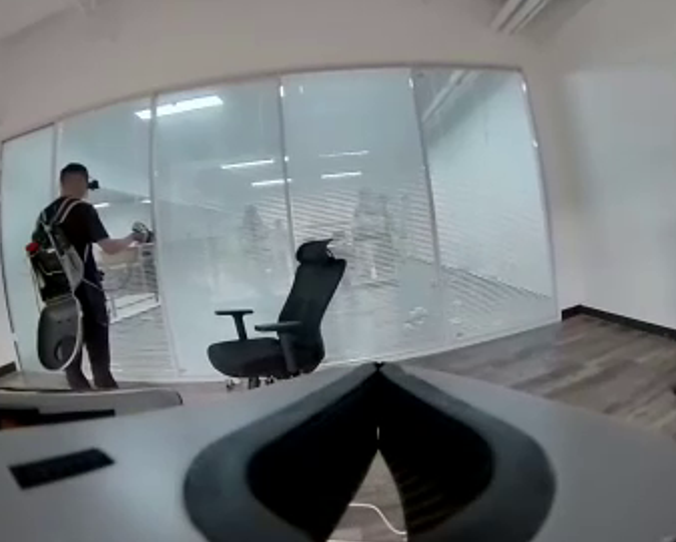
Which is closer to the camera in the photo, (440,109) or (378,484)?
(378,484)

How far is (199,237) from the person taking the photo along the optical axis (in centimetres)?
224.3

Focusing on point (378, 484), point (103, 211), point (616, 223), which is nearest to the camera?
point (378, 484)

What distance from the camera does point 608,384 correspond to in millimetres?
1269

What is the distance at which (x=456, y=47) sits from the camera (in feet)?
6.49

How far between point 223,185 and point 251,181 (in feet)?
0.72

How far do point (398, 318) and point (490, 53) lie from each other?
2.42 metres

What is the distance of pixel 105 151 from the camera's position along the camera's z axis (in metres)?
2.16

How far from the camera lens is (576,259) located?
2224mm

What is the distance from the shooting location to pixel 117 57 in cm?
201.3

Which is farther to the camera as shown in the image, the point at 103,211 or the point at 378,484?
the point at 103,211

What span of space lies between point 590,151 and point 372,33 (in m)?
2.07

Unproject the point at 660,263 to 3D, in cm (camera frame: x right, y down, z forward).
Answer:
(216.2, 6.5, 139.3)

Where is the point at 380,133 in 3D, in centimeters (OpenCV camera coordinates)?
(30.6, -104.1, 212.2)

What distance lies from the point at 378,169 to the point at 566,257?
1.85 metres

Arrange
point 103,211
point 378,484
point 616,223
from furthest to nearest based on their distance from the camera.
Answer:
point 103,211 > point 616,223 > point 378,484

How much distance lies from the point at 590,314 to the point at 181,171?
3628 mm

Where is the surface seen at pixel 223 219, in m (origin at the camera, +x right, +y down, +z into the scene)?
(-0.864, -0.363, 2.222)

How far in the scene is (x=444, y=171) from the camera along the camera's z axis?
2160 millimetres

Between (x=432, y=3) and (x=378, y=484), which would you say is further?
(x=432, y=3)

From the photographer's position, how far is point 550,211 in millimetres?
2174

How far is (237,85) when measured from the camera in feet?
6.80

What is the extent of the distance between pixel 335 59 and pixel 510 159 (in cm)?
167.4
